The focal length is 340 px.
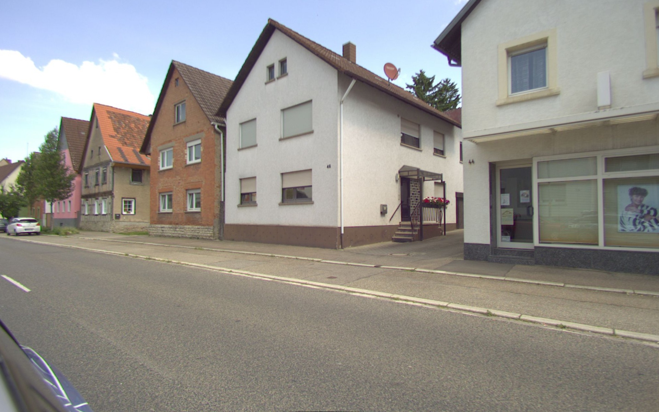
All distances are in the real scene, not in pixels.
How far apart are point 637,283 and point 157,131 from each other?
2450 centimetres

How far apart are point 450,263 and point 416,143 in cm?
990

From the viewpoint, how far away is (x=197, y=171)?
19244mm

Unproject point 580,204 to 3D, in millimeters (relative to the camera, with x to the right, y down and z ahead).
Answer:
(5792, -9, 7756)

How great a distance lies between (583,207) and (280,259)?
8230mm

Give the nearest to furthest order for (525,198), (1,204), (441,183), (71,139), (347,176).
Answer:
(525,198)
(347,176)
(441,183)
(71,139)
(1,204)

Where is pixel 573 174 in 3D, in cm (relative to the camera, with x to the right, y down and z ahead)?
(570, -67, 785)

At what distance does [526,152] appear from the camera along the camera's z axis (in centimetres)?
839

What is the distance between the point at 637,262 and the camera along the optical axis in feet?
22.8

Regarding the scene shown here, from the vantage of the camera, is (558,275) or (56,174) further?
(56,174)

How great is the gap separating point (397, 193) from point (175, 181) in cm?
1360

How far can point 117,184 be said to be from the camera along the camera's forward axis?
96.6ft

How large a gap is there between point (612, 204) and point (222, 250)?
40.7 feet

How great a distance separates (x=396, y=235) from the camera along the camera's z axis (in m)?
15.2

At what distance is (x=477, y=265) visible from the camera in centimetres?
844

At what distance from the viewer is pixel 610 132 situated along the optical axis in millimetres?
7342

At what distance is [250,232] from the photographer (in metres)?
16.2

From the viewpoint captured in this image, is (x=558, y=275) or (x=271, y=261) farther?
(x=271, y=261)

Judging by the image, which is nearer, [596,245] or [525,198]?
[596,245]

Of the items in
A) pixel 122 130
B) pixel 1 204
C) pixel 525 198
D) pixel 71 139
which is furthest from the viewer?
pixel 1 204

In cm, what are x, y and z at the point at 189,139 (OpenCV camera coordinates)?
(-790, -368, 2003)

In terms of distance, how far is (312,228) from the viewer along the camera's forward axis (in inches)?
526

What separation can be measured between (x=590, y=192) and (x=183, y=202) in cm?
1913
